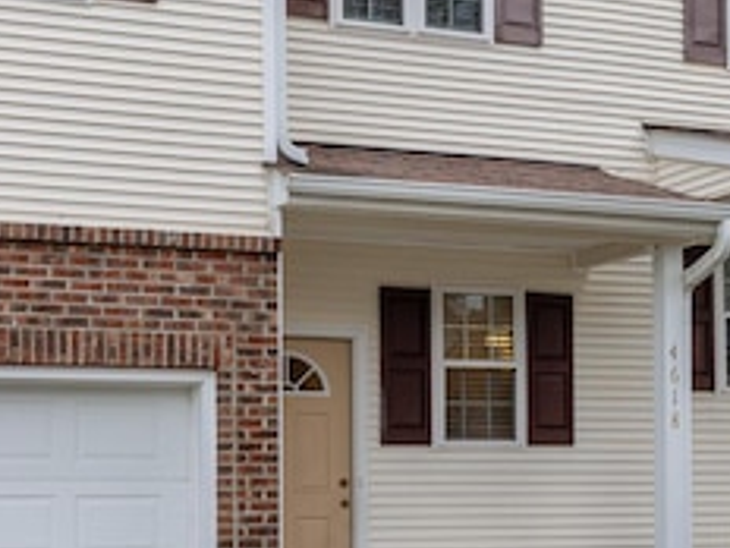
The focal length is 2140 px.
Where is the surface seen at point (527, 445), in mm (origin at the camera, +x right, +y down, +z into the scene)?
(1092, 1154, 14429)

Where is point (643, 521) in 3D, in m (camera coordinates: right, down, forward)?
(1.93, 1.71, 14.79)

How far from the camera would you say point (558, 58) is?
14.7 meters

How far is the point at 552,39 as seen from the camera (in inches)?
579

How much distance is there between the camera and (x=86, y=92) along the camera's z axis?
1148 cm

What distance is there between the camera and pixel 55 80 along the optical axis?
1142 cm

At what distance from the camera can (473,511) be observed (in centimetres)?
1424

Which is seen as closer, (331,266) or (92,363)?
(92,363)

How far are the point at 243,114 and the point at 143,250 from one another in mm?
965

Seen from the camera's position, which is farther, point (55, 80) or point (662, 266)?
point (662, 266)

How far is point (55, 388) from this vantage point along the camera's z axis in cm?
1157

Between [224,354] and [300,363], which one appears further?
[300,363]

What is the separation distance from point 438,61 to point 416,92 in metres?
0.29

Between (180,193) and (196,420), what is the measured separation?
4.06ft

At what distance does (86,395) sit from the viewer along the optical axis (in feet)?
38.2

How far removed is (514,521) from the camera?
14.3 metres

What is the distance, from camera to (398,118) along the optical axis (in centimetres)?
1415

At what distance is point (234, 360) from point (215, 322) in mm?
234

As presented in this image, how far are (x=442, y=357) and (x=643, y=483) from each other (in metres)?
1.76

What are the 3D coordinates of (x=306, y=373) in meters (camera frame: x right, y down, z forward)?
(-0.37, 0.64, 13.93)

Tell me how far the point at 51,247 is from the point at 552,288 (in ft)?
14.1
